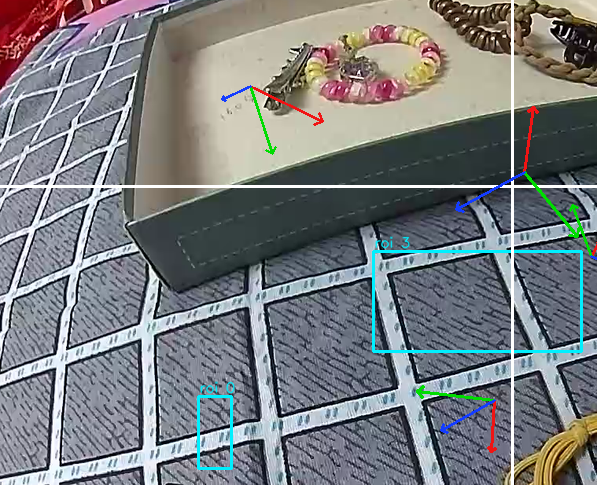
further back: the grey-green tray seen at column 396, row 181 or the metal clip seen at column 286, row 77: the metal clip
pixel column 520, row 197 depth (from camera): 6.3 inches
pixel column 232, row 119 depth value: 8.8 inches
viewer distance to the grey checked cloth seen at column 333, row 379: 5.1 inches
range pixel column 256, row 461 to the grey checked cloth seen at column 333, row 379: 1.2 inches
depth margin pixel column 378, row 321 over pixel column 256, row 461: 0.8 inches
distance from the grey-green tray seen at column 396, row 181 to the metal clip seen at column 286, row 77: 4.0 inches
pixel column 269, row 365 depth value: 5.4 inches
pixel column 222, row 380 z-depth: 5.4 inches
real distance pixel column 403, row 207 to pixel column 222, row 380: 3.2 inches
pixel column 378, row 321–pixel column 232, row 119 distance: 5.2 inches
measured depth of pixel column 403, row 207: 6.3 inches
